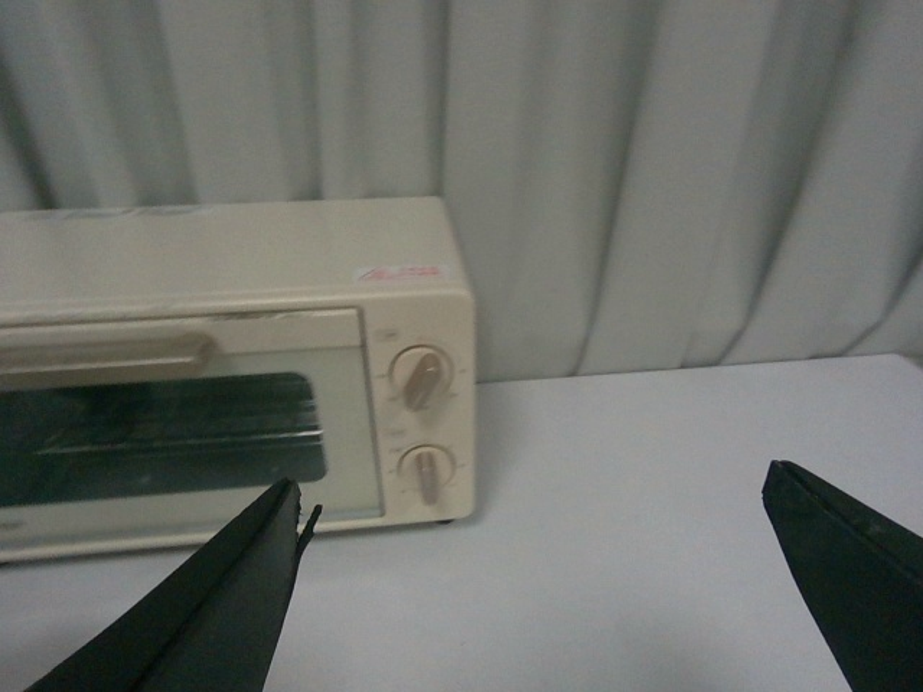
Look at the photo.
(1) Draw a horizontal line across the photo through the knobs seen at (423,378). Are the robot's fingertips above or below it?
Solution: below
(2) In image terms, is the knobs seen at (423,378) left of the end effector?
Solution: yes
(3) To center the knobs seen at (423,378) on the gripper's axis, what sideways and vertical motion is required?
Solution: 0.031 metres left and 0.109 metres down
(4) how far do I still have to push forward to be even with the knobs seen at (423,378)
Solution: 0.204 metres
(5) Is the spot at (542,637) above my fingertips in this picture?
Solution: no
